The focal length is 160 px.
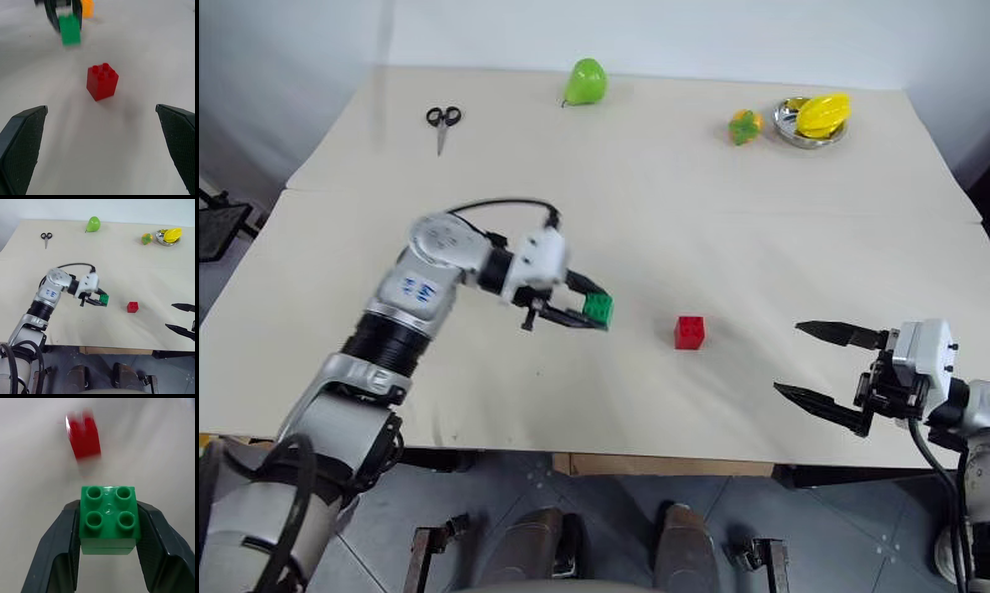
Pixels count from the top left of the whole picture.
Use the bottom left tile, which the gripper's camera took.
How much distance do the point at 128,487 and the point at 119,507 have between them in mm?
13

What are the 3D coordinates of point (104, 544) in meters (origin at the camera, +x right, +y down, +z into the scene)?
(0.004, 0.027, 0.088)

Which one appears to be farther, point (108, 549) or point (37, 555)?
point (108, 549)

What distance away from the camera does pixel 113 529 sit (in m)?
0.081

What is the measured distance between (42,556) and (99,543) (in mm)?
35

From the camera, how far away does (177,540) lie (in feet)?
0.209

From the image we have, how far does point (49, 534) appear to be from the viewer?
67 millimetres

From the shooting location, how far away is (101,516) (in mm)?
81

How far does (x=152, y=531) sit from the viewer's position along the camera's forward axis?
6.8cm

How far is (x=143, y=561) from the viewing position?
79 millimetres

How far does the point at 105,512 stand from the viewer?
0.281 ft

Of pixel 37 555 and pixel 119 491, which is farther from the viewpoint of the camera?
pixel 119 491

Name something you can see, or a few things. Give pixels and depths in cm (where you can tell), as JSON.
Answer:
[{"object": "green cube", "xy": [107, 517], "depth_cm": 8.4}, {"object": "red cube", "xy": [83, 435]}]

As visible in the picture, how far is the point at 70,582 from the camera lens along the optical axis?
6.8cm

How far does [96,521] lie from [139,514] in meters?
0.023

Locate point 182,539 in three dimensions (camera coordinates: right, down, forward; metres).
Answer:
(0.034, 0.018, 0.064)

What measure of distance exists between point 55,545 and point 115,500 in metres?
0.041

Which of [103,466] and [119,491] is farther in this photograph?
[103,466]
